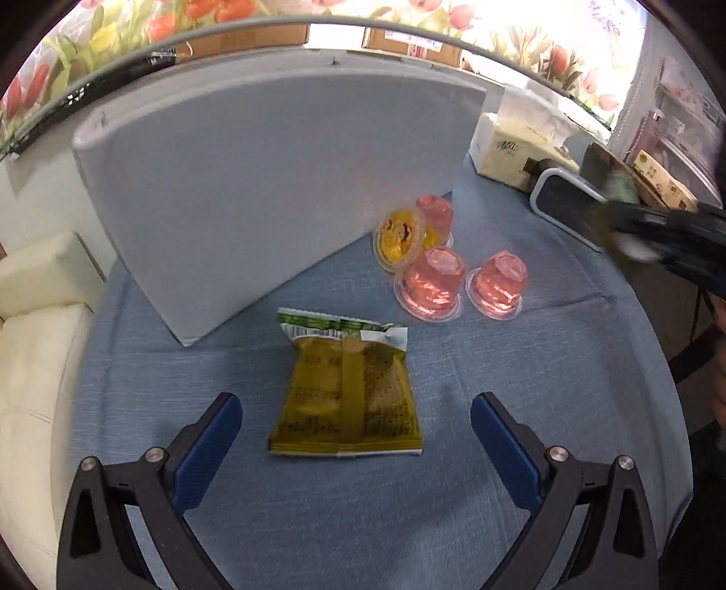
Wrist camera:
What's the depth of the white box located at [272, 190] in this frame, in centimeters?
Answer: That's 11.2 centimeters.
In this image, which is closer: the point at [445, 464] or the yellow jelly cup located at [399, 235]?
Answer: The point at [445, 464].
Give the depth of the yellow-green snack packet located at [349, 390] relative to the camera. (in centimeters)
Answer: I'd estimate 11.5 centimeters.
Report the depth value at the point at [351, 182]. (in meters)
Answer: Maybe 0.147 meters.
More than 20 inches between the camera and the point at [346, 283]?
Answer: no
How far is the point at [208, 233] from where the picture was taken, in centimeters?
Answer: It's 10.1 centimeters away.
